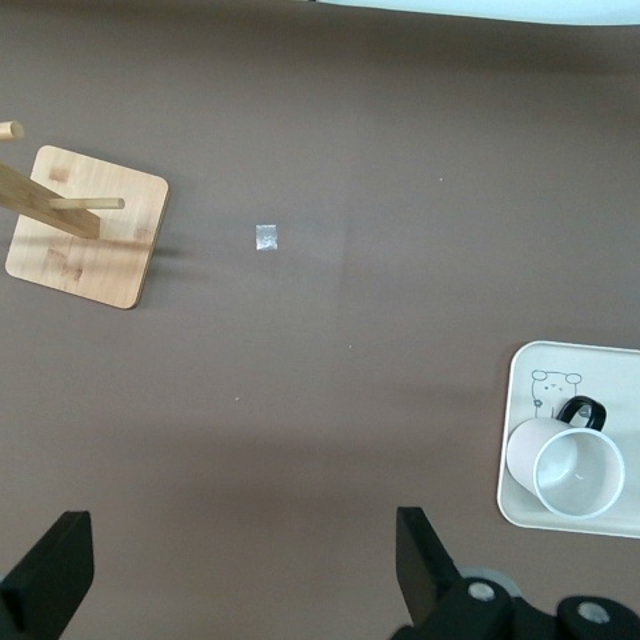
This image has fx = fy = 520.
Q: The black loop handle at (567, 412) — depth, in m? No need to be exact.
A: 0.59 meters
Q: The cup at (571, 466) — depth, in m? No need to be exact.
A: 0.59 meters
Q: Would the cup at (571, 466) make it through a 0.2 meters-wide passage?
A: yes
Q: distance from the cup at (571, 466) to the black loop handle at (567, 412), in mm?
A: 62 millimeters
